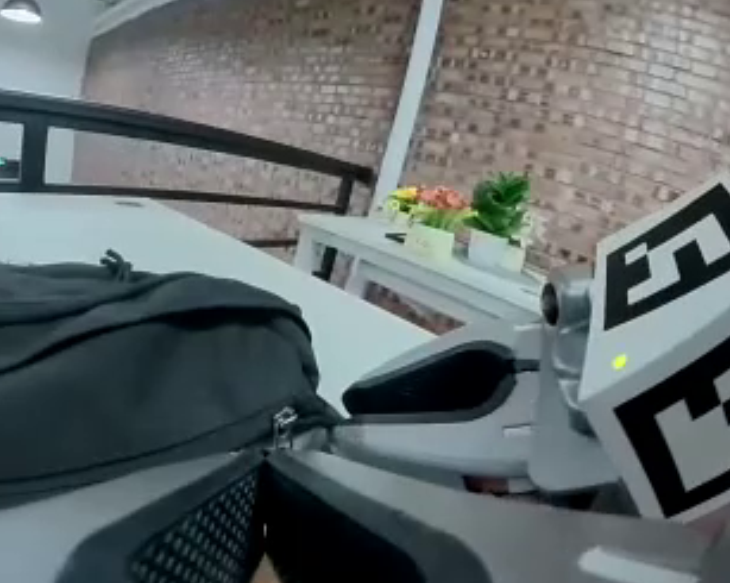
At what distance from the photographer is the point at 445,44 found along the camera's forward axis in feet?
5.34

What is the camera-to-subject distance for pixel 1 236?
0.30 metres

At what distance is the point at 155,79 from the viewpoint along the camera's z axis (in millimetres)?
2966

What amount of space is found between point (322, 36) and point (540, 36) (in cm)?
128.0

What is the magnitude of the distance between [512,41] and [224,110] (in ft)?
6.80

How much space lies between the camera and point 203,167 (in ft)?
8.77

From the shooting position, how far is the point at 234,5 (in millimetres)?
2297

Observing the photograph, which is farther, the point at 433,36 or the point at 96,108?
the point at 433,36

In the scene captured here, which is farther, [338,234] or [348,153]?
[348,153]

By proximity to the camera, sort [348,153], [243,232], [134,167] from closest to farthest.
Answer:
[348,153] < [243,232] < [134,167]

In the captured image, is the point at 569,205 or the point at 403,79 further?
the point at 403,79

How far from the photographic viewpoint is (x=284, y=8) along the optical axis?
81.49 inches

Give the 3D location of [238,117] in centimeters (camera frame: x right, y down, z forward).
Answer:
(-89.5, -132.3, 240.7)

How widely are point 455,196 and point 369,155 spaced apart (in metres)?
1.15

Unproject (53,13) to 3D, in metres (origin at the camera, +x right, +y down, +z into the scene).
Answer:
(-4.322, -4.269, 3.127)

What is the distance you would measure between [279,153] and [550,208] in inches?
46.16

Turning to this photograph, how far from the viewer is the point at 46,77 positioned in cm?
353.2

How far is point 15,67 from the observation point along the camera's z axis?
120.07 inches

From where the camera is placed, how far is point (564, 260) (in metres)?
1.54

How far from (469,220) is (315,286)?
68.7 cm

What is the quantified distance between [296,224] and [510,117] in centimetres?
134.8

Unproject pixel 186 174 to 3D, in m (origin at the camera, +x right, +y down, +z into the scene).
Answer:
(-1.537, -1.050, 2.799)

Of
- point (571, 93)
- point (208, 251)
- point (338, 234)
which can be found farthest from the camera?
point (571, 93)
